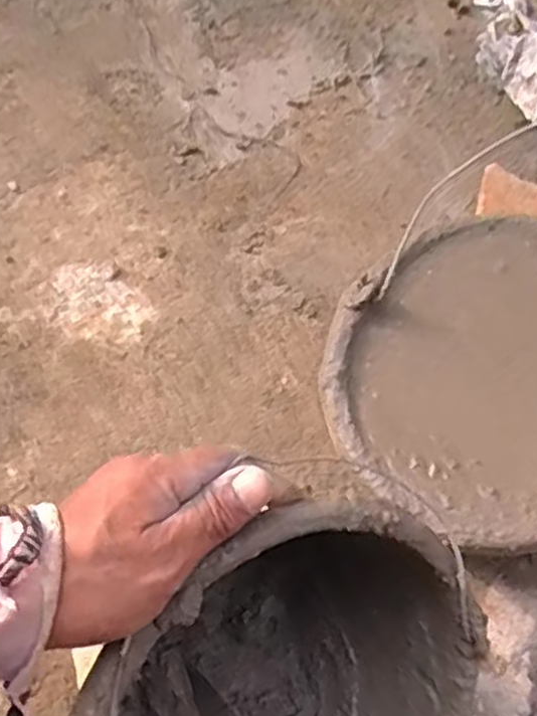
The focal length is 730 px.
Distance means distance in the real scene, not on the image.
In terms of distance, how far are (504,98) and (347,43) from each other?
18.9cm

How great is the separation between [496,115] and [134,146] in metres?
0.384

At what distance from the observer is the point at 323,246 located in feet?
2.353

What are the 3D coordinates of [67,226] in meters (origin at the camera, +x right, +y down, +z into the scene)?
(-0.199, -0.129, 0.744)

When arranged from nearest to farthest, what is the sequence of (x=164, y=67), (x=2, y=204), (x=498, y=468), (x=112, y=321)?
(x=498, y=468) < (x=112, y=321) < (x=2, y=204) < (x=164, y=67)

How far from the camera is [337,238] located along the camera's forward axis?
0.722 m

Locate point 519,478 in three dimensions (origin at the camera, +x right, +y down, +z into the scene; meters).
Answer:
(0.148, 0.071, 0.427)

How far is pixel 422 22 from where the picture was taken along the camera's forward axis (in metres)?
0.889

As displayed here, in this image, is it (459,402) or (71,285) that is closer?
(459,402)

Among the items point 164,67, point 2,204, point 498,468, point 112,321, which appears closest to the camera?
point 498,468

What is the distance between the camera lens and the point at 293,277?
0.698 meters

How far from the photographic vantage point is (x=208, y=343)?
0.669 m

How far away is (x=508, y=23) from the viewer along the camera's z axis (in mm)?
861

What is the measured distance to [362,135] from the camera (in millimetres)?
796

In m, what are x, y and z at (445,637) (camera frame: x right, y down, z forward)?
(0.101, 0.159, 0.404)

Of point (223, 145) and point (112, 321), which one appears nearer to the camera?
point (112, 321)

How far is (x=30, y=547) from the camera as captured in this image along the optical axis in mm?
262

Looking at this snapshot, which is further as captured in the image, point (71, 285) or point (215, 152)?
point (215, 152)

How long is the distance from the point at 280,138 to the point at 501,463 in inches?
19.16

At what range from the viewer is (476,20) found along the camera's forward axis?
2.878ft

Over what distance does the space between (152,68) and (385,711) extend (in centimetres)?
71.5

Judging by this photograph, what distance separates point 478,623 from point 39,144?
26.10 inches

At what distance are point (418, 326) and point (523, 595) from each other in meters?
0.227
